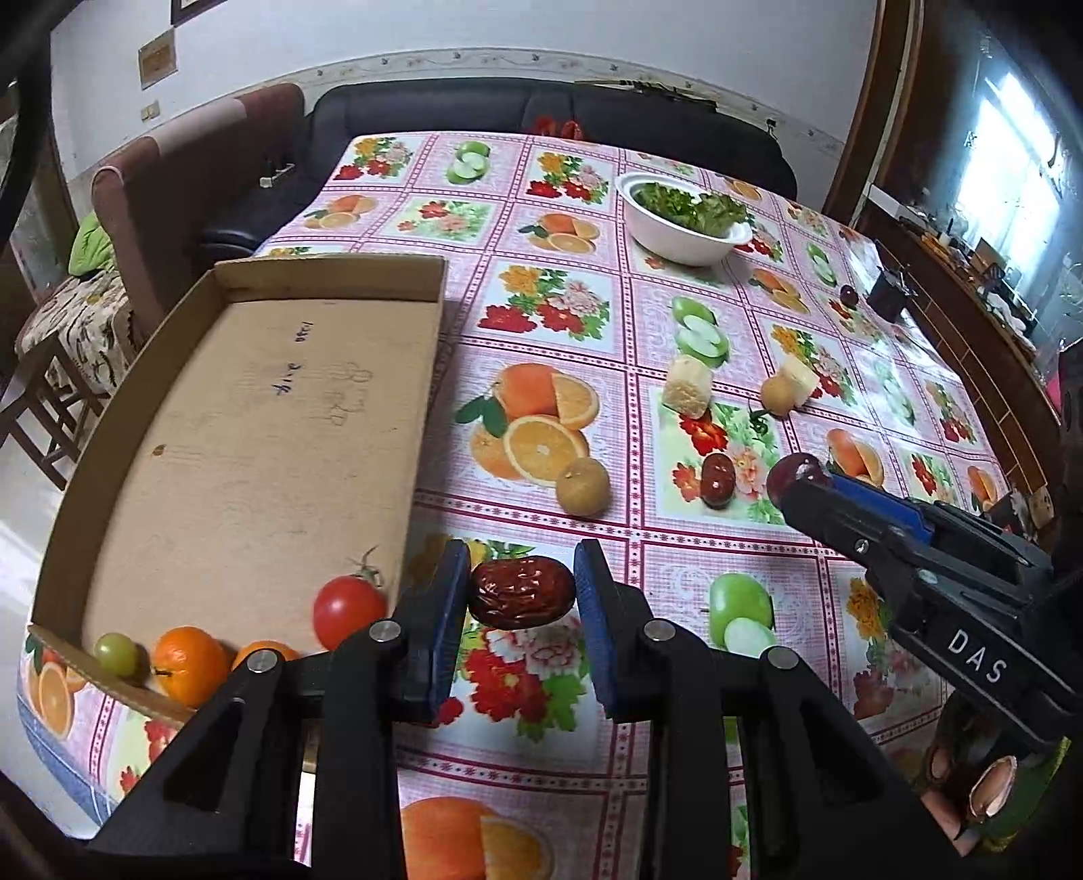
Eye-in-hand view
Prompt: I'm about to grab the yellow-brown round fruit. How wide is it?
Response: 2.8cm

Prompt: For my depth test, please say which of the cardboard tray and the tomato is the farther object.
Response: the cardboard tray

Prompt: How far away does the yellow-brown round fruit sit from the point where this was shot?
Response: 19.1cm

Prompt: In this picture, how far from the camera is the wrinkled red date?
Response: 12.0cm

